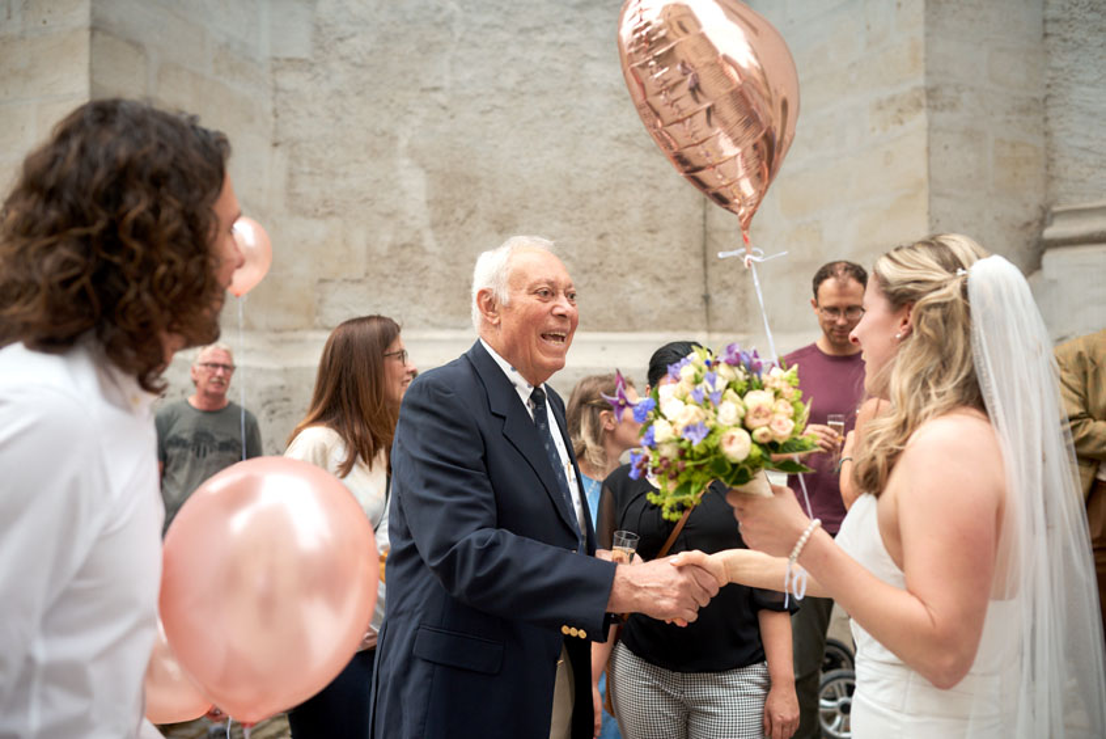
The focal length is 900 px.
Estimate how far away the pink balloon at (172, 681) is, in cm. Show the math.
Edges: (157, 624), (209, 710)
Actual size ≈ 19.5 cm
Size in the image = sqrt((209 - 157)^2 + (710 - 624)^2) = 100 px
Distance from the camera = focal length * actual size / size in the image = 900 * 19.5 / 100 = 175.5 cm
